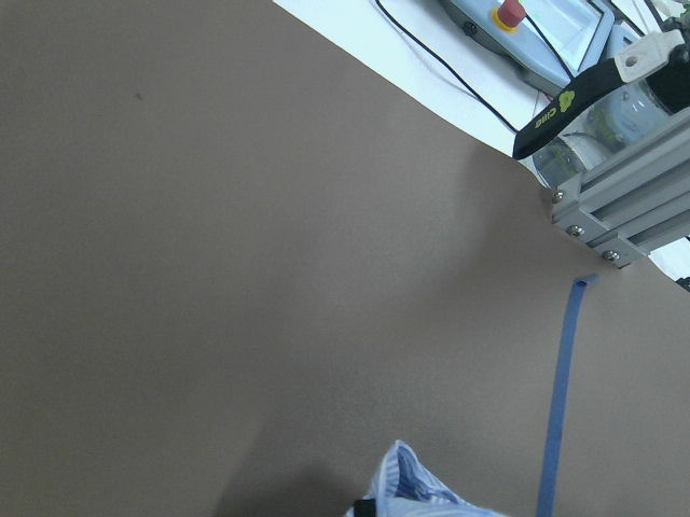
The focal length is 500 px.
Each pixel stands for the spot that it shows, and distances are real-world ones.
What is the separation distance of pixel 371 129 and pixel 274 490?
0.670 ft

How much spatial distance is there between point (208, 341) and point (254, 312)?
0.081 ft

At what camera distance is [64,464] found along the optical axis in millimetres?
177

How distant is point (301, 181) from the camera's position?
267 millimetres

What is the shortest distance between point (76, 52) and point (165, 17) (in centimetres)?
5.4

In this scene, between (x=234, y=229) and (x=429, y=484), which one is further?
(x=234, y=229)

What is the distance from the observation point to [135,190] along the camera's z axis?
22.7 cm

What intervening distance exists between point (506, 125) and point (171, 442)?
0.475 m

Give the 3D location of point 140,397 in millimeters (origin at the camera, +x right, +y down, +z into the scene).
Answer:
(-80, 53, 195)

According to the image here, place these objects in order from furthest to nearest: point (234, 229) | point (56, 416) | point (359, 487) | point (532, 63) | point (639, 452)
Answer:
point (532, 63) → point (639, 452) → point (234, 229) → point (359, 487) → point (56, 416)

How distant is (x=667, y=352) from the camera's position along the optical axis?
338 millimetres

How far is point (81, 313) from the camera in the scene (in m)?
0.198

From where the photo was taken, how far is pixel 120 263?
21.1 centimetres

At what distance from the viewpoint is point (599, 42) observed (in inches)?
25.18

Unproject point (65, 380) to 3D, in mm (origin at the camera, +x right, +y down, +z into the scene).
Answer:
(-105, 45, 187)

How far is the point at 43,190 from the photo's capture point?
21.0 centimetres

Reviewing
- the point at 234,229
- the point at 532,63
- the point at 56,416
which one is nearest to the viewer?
the point at 56,416

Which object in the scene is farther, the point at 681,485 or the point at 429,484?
the point at 681,485

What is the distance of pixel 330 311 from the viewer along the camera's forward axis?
9.61 inches

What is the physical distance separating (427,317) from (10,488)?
0.191 metres

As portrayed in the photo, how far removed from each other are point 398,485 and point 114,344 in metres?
0.124

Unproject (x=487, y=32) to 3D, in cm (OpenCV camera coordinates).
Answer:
(15.7, -25.3, 55.4)
